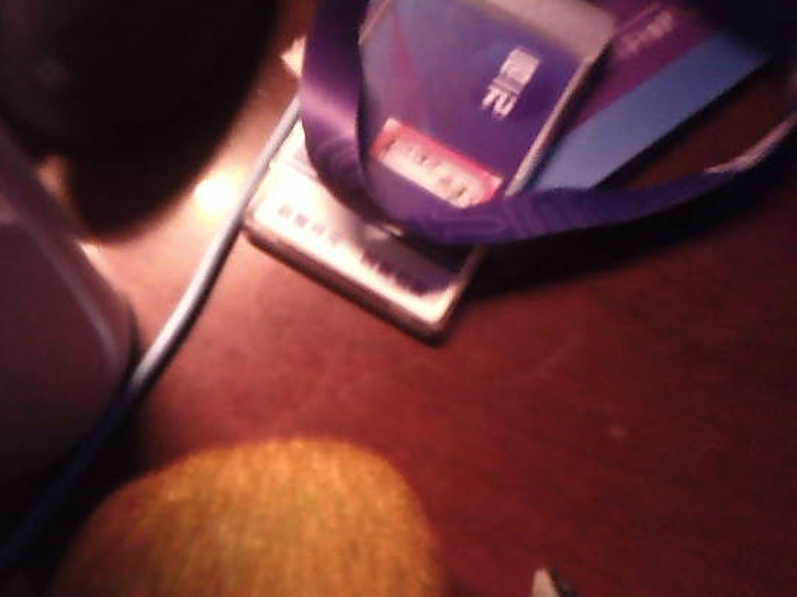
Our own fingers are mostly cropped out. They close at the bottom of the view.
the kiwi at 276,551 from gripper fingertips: 0.9 cm.
